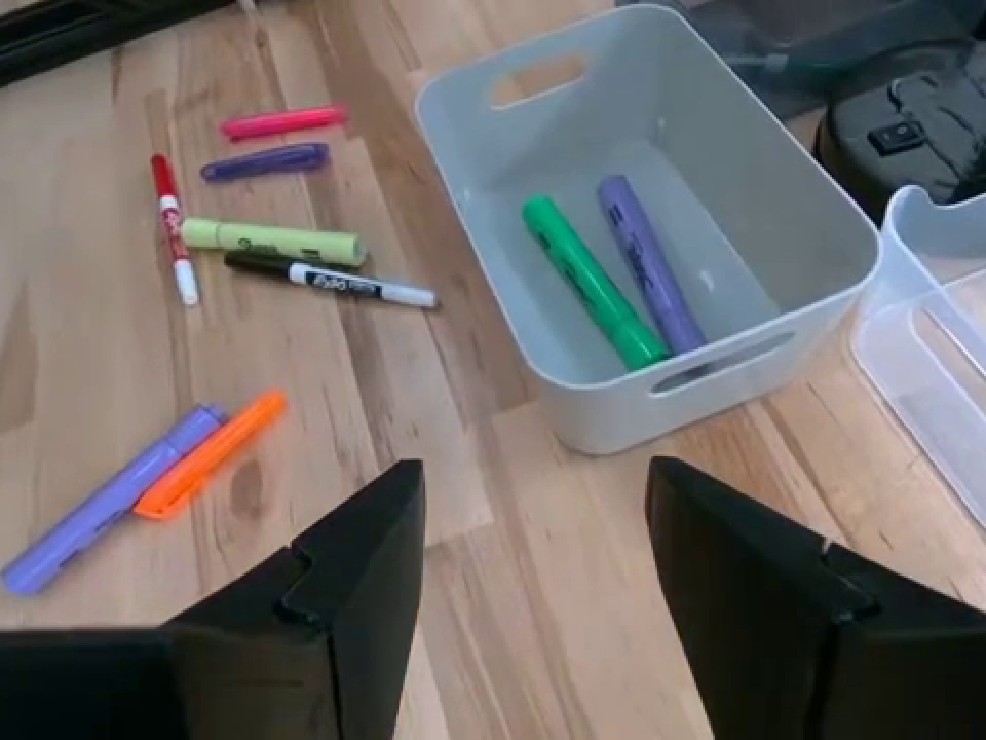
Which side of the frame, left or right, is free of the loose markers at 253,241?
right
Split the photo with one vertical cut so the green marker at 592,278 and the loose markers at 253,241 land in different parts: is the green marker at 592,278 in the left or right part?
right
